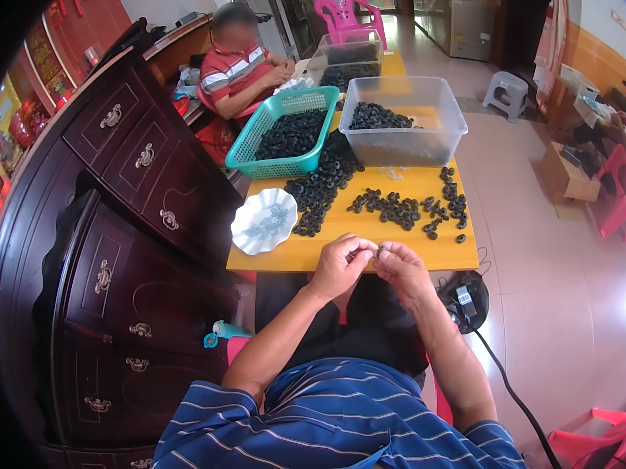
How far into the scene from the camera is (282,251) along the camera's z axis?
22.17 inches

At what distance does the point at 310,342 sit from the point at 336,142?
1.706 feet

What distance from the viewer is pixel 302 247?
552 millimetres

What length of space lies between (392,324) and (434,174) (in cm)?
38.1

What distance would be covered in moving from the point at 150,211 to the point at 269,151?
412 millimetres

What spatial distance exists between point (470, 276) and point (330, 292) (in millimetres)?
730

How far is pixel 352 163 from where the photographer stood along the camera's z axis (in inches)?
24.10

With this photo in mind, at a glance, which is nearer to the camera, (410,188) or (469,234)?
(469,234)

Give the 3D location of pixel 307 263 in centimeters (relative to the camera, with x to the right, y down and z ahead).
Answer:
(-1.3, 6.4, 53.0)

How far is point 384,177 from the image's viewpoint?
1.910 feet

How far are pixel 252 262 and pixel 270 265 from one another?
0.173ft

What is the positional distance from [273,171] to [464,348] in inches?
24.14

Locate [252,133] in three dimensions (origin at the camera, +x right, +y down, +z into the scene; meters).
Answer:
(-0.210, -0.336, 0.743)

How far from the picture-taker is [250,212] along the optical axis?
2.114ft

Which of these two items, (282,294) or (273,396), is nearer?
(273,396)

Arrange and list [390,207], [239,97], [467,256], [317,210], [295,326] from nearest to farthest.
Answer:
[295,326]
[467,256]
[390,207]
[317,210]
[239,97]

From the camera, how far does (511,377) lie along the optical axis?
72.2 centimetres

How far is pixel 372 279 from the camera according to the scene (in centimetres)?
56.7

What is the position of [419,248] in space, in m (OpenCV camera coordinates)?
(0.218, 0.029, 0.463)

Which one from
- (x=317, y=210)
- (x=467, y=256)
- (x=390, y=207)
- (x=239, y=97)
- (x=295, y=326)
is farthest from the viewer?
(x=239, y=97)

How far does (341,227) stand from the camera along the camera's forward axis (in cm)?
55.1

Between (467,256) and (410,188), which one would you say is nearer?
(467,256)

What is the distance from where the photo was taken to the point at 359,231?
53.2 cm
